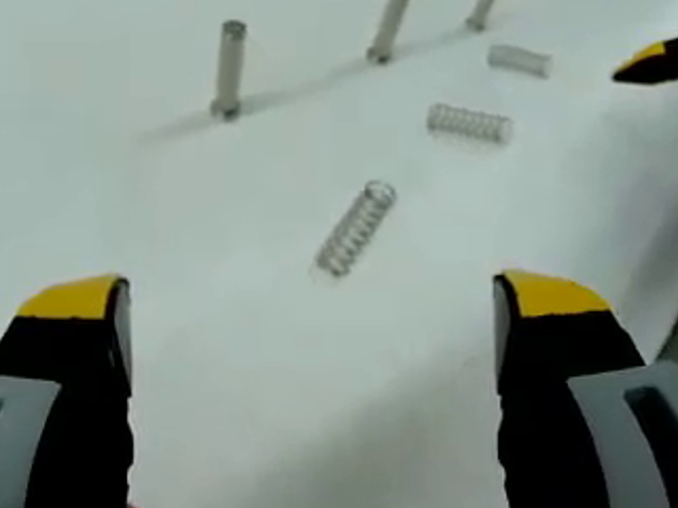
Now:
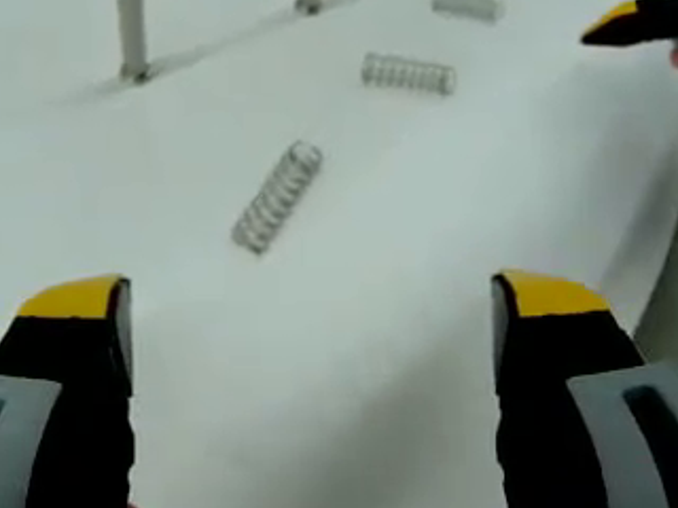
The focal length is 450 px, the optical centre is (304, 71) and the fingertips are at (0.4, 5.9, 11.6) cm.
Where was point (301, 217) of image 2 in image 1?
[376, 246]
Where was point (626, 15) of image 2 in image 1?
[654, 56]
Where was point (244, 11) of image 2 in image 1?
[322, 56]
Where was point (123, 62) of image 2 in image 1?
[215, 98]
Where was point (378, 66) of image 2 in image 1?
[442, 115]
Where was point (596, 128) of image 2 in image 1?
[630, 173]
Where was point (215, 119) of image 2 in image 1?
[298, 157]
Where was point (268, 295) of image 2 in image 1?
[340, 318]
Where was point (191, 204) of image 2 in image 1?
[278, 233]
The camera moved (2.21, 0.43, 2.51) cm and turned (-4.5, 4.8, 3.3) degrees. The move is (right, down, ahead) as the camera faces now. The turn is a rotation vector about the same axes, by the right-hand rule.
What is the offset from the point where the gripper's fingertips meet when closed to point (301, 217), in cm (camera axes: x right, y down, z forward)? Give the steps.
In image 1: (376, 246)
Lens distortion: too large to triangulate
Estimated depth ≈ 18.2 cm
Right of the camera ≈ -0.1 cm
Down from the camera ≈ 6.1 cm
Offset = (right, down, depth) - fingertips = (-0.1, 6.1, 18.2) - (0.4, 5.9, 11.6) = (-0.5, 0.2, 6.6) cm
If I closed now, would that point be between the fingertips? no
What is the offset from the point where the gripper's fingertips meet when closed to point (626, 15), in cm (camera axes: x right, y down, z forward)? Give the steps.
In image 1: (654, 56)
Lens distortion: too large to triangulate
Estimated depth ≈ 24.3 cm
Right of the camera ≈ 21.4 cm
Down from the camera ≈ -3.7 cm
Offset = (right, down, depth) - fingertips = (21.4, -3.7, 24.3) - (0.4, 5.9, 11.6) = (21.0, -9.6, 12.7) cm
If I closed now, would that point be between the fingertips? no
